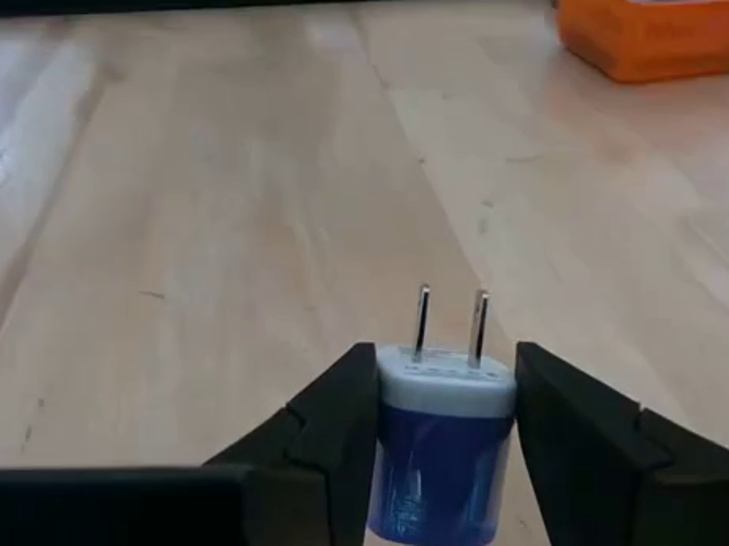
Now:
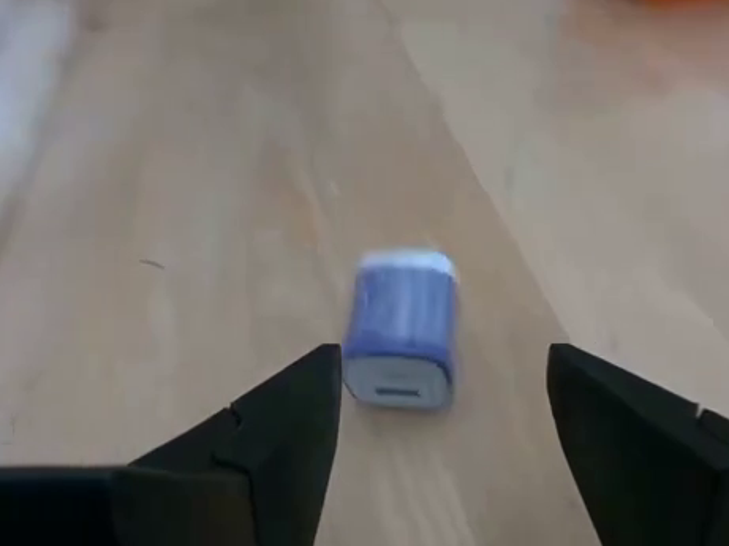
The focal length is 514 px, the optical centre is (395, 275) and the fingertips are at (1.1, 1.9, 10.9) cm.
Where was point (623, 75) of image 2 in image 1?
[587, 144]
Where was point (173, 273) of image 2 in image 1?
[176, 304]
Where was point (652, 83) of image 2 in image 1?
[612, 152]
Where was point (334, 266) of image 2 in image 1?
[322, 305]
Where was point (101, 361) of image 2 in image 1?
[112, 381]
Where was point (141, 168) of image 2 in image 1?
[151, 209]
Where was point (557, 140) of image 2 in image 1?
[525, 198]
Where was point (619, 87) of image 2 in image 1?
[582, 155]
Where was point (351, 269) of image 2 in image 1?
[338, 309]
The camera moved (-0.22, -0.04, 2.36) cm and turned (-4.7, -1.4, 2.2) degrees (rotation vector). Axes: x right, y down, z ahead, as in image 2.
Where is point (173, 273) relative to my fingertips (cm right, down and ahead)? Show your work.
In image 1: (176, 304)
Lens distortion: small
Without the rotation = (176, 304) rotated by (4.7, 1.4, -2.2) degrees = (192, 270)
Disparity in x = 192 - 173 = 19 px
Pixels from centre = 192 - 395 = -203 px
Depth = (focal length × move right - pixels from centre × move ahead) / disparity = (514 × (-0.22) - (-203) × 2.36) / 19 = (-113.08 - (-479.08)) / 19 = 366 / 19 = 19.3 cm
Right of the camera = (x - centre x) × depth / focal length = (173 - 395) × 19.3 / 514 = -8.3 cm
Down from the camera = (y - centre y) × depth / focal length = (273 - 275) × 19.3 / 514 = -0.1 cm
Offset = (right, down, depth) - fingertips = (-8.3, -0.1, 19.3) - (1.1, 1.9, 10.9) = (-9.4, -2.0, 8.4) cm
Between the fingers? no
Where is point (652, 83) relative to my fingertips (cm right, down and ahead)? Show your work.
In image 1: (612, 152)
Lens distortion: small
Without the rotation = (612, 152) rotated by (4.7, 1.4, -2.2) degrees = (627, 96)
Disparity in x = 627 - 652 = -25 px
Pixels from centre = 627 - 395 = 232 px
Depth = (focal length × move right - pixels from centre × move ahead) / disparity = (514 × (-0.22) - 232 × 2.36) / (-25) = (-113.08 - 547.52) / (-25) = -660.6 / (-25) = 26.4 cm
Right of the camera ≈ 13.4 cm
Down from the camera ≈ -10.0 cm
Offset = (right, down, depth) - fingertips = (13.4, -10.0, 26.4) - (1.1, 1.9, 10.9) = (12.3, -11.9, 15.5) cm
Between the fingers? no
